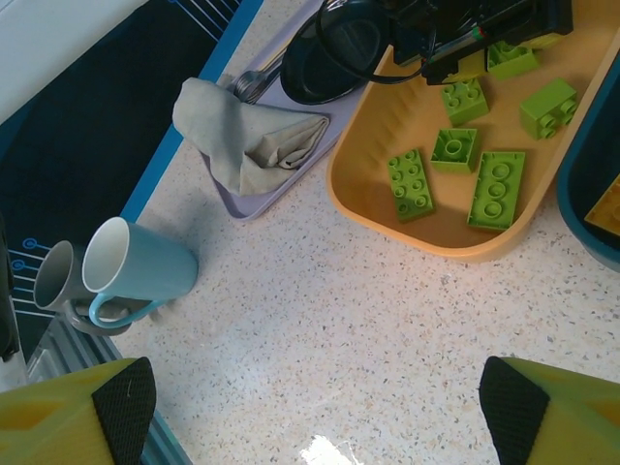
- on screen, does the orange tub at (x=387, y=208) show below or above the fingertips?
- above
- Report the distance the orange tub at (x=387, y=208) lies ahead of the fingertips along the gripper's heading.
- 25 cm
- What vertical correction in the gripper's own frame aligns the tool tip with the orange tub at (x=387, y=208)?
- 6 cm down
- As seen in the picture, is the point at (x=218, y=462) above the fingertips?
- no
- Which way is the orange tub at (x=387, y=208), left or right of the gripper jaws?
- right
